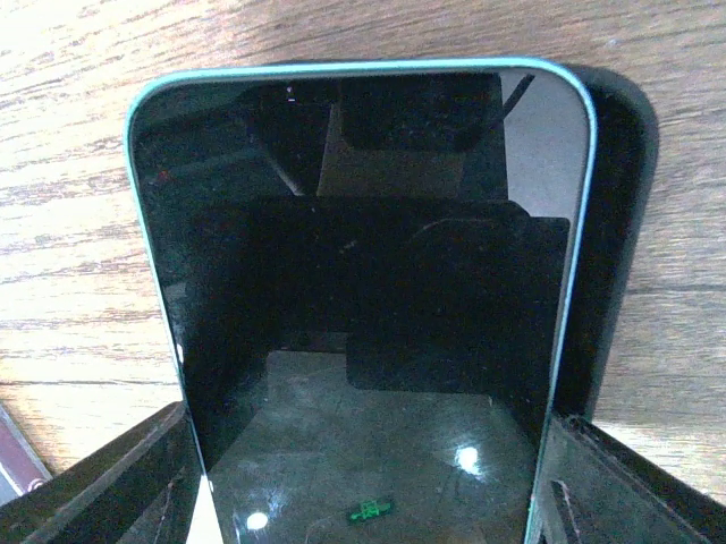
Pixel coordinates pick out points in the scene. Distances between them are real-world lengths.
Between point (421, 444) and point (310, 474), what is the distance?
2.5 cm

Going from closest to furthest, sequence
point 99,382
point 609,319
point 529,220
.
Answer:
1. point 529,220
2. point 609,319
3. point 99,382

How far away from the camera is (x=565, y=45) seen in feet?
0.249

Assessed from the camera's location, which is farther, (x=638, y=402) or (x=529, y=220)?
(x=638, y=402)

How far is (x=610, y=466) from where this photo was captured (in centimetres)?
6.8

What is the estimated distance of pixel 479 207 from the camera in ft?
0.222

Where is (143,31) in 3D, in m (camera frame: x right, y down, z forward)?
(-0.047, -0.052, 0.094)

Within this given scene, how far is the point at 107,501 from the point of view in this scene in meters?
0.064

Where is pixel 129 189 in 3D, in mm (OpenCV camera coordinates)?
(-58, -21, 110)

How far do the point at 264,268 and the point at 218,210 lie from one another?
12 mm

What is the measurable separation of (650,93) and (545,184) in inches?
1.17

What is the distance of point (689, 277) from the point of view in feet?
0.275

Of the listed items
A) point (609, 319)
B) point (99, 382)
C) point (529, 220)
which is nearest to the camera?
point (529, 220)

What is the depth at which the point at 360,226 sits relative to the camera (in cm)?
7.1

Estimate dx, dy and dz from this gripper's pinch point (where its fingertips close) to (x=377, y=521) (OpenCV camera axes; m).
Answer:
(0.002, 0.020, 0.001)

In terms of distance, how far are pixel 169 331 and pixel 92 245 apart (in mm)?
58

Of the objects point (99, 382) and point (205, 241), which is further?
point (99, 382)

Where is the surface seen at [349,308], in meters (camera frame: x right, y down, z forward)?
(-0.002, 0.006, 0.076)

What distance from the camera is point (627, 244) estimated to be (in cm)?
8.2

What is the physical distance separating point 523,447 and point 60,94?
0.130 metres

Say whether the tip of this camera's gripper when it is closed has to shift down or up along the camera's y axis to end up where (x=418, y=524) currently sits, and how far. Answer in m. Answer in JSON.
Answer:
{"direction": "down", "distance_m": 0.020}

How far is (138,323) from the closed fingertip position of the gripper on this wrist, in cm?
7.4

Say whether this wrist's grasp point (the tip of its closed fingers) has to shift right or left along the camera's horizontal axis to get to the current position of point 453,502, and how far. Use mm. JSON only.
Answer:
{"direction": "right", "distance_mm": 18}

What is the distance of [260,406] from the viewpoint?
8.5cm

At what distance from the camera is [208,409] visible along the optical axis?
87mm

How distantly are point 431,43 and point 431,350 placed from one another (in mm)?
56

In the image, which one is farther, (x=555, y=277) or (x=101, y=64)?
(x=101, y=64)
